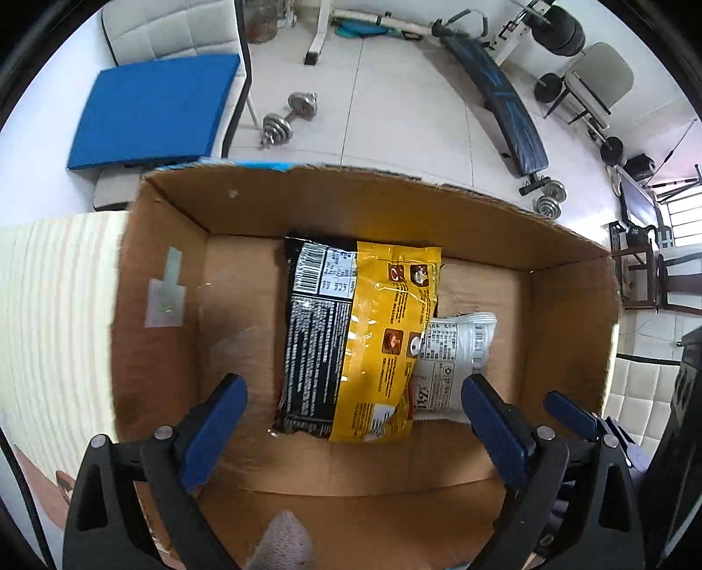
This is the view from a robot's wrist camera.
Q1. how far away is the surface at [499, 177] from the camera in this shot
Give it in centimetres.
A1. 103.9

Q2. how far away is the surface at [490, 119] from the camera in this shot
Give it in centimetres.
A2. 106.3

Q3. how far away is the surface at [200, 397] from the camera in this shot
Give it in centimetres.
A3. 18.5

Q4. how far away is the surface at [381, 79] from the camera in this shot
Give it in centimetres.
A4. 99.6

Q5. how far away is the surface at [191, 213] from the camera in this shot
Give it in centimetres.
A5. 14.5

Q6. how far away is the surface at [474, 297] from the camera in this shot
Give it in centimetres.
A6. 22.6

